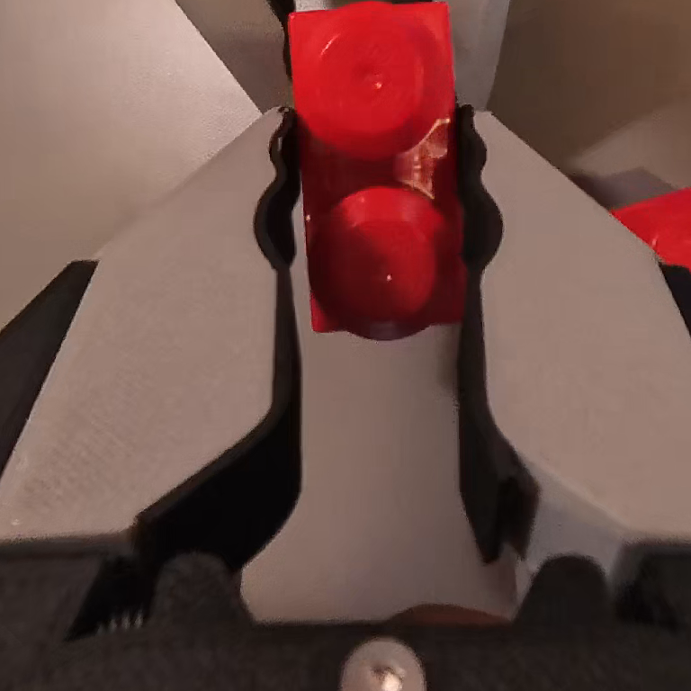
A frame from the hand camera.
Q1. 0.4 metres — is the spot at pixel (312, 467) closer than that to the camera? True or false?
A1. True.

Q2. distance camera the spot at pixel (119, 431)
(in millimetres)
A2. Approximately 76 millimetres.

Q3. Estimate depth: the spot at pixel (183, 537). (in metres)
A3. Approximately 0.071 metres.

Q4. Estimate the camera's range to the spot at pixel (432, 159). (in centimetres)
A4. Approximately 12.8 centimetres.

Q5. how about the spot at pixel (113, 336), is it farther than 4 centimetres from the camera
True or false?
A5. True.

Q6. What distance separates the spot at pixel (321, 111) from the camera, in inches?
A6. Approximately 4.6 inches.

